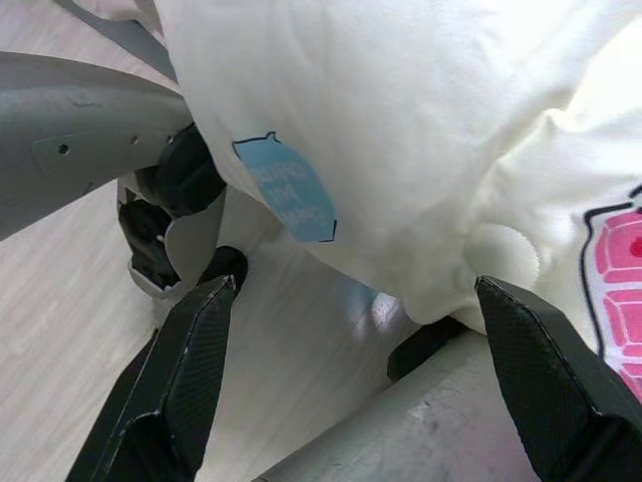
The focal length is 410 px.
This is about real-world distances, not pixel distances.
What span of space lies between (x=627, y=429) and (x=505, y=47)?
109 millimetres

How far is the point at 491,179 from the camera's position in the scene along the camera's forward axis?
0.496ft

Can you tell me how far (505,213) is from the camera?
0.502 ft

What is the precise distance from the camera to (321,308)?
60.4 cm

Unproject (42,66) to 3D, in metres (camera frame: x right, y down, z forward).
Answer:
(-0.152, -0.092, 0.220)

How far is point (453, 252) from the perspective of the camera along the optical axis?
0.591 ft

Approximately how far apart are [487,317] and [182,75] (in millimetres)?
215

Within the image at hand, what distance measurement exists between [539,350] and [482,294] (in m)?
0.032

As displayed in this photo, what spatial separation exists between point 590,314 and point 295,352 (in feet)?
1.620

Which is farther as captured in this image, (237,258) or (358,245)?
(237,258)

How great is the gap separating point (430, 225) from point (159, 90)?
217mm

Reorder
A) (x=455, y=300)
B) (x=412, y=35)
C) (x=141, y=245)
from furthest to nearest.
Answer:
1. (x=141, y=245)
2. (x=455, y=300)
3. (x=412, y=35)

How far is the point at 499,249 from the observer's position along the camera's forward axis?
0.158 metres

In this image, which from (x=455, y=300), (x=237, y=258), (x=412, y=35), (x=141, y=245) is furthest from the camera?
(x=237, y=258)

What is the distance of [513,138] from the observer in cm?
13.9

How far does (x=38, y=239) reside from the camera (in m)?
0.694

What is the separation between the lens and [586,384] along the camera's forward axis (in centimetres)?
7.0

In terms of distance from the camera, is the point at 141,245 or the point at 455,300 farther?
the point at 141,245

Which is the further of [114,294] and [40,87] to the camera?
[114,294]

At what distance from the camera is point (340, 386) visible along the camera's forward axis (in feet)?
1.892

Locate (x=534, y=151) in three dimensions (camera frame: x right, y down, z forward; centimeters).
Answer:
(7.2, -2.9, 13.7)

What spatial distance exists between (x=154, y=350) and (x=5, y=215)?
0.187 metres

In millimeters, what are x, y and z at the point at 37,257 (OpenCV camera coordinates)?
(-482, 37, 684)
